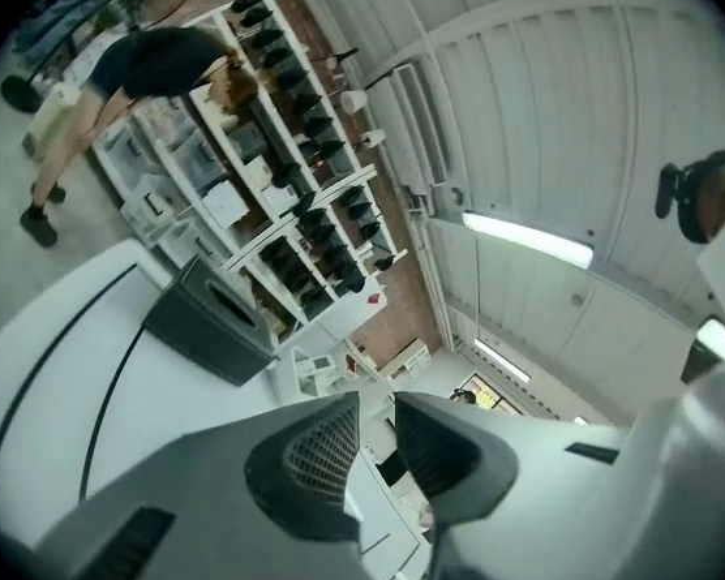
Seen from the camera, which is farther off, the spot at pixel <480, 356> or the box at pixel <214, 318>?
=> spot at pixel <480, 356>
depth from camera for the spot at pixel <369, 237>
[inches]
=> 80.4
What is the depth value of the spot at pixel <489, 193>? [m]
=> 1.802
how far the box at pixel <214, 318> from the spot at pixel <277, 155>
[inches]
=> 92.6
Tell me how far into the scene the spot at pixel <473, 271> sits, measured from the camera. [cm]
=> 290.9
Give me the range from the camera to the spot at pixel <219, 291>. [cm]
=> 31.8
